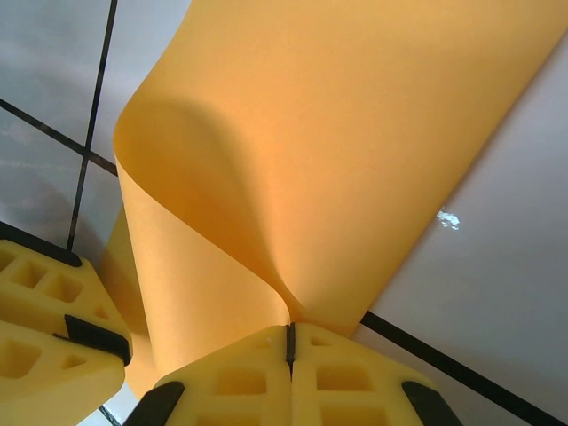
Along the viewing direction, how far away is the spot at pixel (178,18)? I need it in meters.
about 0.11 m
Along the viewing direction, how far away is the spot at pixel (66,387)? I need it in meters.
about 0.10 m
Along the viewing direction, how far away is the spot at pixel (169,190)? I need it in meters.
about 0.12 m
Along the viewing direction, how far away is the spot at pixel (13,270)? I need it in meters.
about 0.12 m
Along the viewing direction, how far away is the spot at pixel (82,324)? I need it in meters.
about 0.11 m
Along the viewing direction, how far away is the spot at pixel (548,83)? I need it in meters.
about 0.07 m
